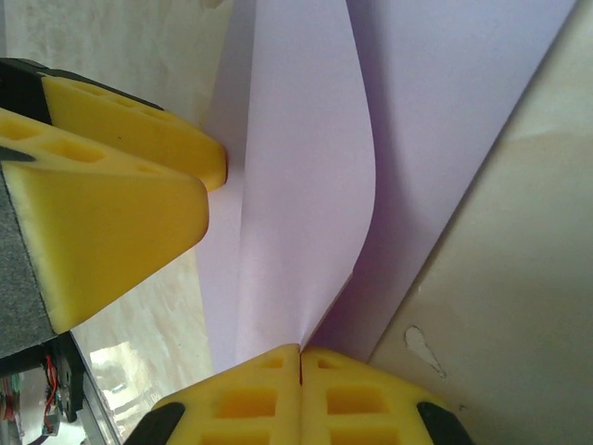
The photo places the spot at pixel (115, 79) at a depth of 7.9 inches.
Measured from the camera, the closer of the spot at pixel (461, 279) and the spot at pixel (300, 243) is the spot at pixel (461, 279).
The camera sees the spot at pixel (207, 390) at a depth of 2.7 inches.
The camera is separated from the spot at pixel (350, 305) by 3.6 inches.
